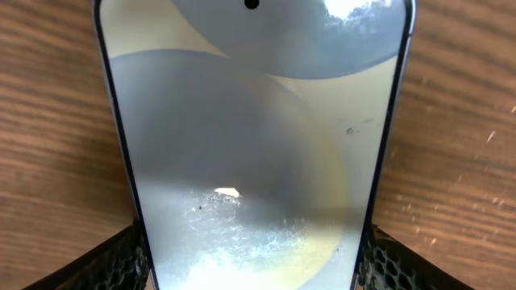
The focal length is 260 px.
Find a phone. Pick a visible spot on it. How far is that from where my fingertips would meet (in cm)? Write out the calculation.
Where the fingertips would meet: pixel (256, 238), depth ≈ 9.5 cm
Phone: pixel (253, 81), depth ≈ 6.7 cm
Forward = object depth − fingertip depth = 6.7 − 9.5 = -2.8 cm
Right of the fingertips ≈ 0.0 cm
Down from the fingertips ≈ -5.0 cm
Distance = √(forward² + right² + down²) = √((-2.8)² + 0.0² + (-5.0)²) = 5.7 cm
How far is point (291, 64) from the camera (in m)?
0.065
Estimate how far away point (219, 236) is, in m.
0.087
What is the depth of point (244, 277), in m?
0.094
